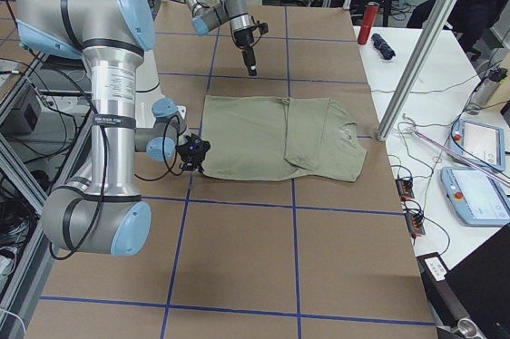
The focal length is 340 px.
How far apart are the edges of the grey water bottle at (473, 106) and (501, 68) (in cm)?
19.3
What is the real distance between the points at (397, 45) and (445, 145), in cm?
89.6
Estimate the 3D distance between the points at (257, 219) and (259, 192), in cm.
12.5
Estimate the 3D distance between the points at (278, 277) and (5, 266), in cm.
161.5
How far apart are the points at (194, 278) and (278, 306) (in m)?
0.28
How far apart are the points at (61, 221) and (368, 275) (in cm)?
90.6
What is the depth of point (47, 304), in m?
1.03
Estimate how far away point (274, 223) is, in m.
1.20
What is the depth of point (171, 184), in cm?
130.4
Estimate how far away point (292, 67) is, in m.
1.77
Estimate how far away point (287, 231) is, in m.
1.18
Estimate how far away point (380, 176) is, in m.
1.32
